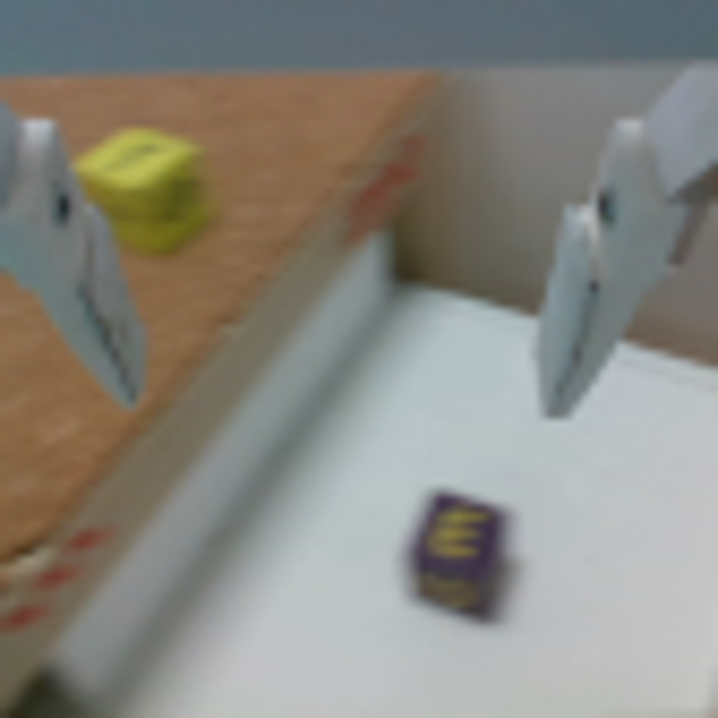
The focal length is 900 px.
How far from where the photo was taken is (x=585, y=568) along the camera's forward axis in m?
0.39

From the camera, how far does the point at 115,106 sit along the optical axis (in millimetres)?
463

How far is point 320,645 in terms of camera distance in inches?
14.44

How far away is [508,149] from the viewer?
541mm

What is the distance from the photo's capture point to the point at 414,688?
0.35 m

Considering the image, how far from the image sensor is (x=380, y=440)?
440mm

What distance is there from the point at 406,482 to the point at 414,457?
0.02 m

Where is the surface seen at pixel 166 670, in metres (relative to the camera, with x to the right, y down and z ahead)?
(-0.080, 0.124, 0.360)

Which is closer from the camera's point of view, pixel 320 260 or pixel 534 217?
pixel 320 260

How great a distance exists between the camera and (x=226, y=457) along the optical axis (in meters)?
0.41

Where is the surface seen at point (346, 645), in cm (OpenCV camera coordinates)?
(-0.9, 11.6, 36.6)

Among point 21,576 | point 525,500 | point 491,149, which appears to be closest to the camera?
point 21,576

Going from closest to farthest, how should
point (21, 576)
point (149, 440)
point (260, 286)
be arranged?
1. point (21, 576)
2. point (149, 440)
3. point (260, 286)

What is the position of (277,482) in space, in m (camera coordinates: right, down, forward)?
(-0.042, 0.058, 0.425)

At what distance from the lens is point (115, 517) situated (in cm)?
31.0

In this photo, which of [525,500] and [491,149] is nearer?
[525,500]

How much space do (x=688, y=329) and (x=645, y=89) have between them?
16.9 cm

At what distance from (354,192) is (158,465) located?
16.1 centimetres

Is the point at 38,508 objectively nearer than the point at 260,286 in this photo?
Yes

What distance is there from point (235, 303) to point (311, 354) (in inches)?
4.47

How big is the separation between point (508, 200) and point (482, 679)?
31.1cm

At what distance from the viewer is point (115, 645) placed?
1.199 feet

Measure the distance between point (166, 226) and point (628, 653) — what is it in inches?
9.94
